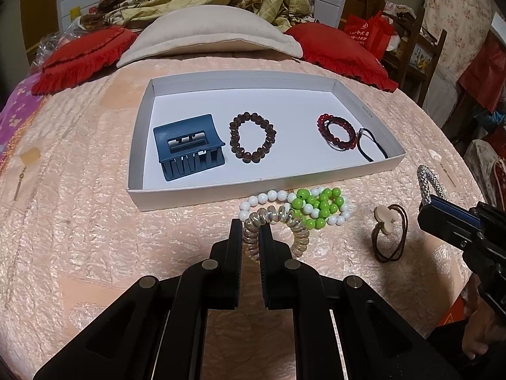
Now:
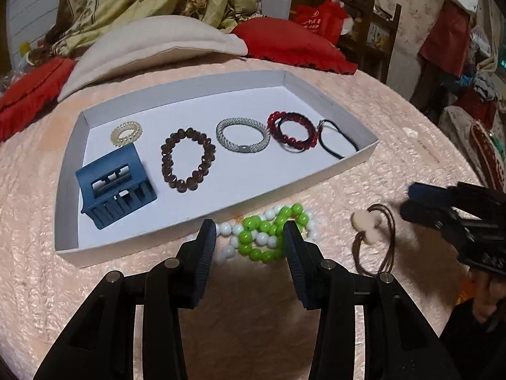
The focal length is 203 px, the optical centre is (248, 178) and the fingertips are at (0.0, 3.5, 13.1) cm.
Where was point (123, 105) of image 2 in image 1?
[190, 81]
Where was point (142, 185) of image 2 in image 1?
[218, 149]
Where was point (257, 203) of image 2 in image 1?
[306, 182]
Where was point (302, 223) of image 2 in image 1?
[338, 204]
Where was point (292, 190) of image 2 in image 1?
[333, 178]
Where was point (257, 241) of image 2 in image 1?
[304, 209]
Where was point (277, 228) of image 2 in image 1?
[320, 203]
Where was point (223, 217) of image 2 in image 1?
[280, 186]
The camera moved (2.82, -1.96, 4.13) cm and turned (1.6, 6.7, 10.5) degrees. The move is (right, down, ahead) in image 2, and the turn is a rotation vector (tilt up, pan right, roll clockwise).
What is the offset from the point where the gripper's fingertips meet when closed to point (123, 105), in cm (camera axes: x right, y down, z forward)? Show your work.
Same point in image 1: (190, 81)
Lens distortion: too large to triangulate
Depth by eye ≈ 22.6 cm
Right of the camera ≈ -17.2 cm
Down from the camera ≈ -10.1 cm
Offset = (right, down, depth) − fingertips = (-17.2, -10.1, 22.6) − (0.0, 3.5, 13.1) = (-17.2, -13.6, 9.5) cm
Between the fingers? no
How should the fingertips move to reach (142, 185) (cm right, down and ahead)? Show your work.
Same point in image 1: (218, 149)
Lens distortion: too large to triangulate
Depth by eye ≈ 13.9 cm
Right of the camera ≈ -8.1 cm
Down from the camera ≈ 0.5 cm
Offset = (right, down, depth) − fingertips = (-8.1, 0.5, 13.9) − (0.0, 3.5, 13.1) = (-8.1, -3.0, 0.8) cm
Between the fingers? no
